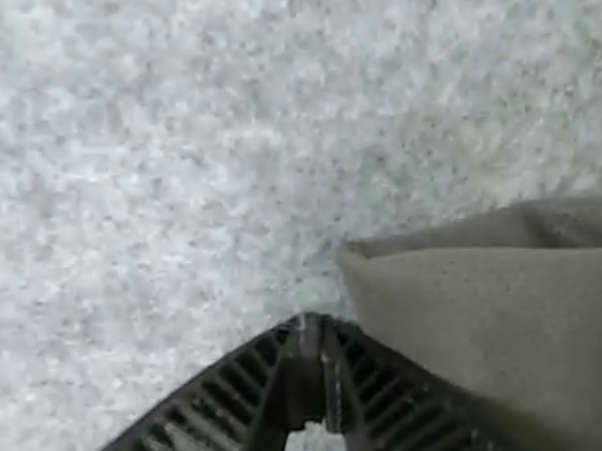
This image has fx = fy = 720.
Q1. How far away does the surface at (274, 62) sit from the point where this was shot? Use centimetres. Tell me briefly.
A1. About 11.0 centimetres.

Q2. I'd like the distance from the camera to the surface at (284, 230). Use centimetres. Answer in a sentence.
A2. I'd say 11.6 centimetres.

Q3. Using depth, how far is the surface at (274, 62) from the surface at (569, 166)? Use centimetres. Tell me briefly.
A3. Roughly 4.8 centimetres in a straight line.

Q4. The surface at (284, 230) is how far from the surface at (231, 86)? Use centimetres. Tell me briefly.
A4. 2.4 centimetres or so.

Q5. distance camera the surface at (99, 416)
Use centimetres. Tell me briefly.
A5. Depth: 12.6 centimetres.

Q6. how far the surface at (542, 268) from the surface at (99, 416)
Use centimetres. Tell me briefly.
A6. ~7.7 centimetres

